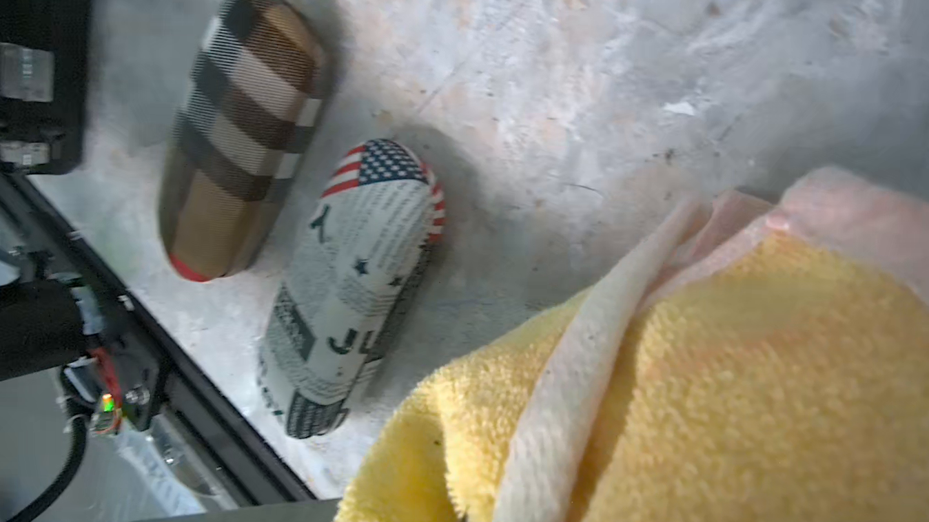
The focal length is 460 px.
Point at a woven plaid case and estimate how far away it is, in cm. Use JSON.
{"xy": [243, 127], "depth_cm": 22.9}
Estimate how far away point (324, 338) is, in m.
0.22
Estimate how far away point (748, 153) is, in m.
0.17
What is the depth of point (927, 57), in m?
0.15
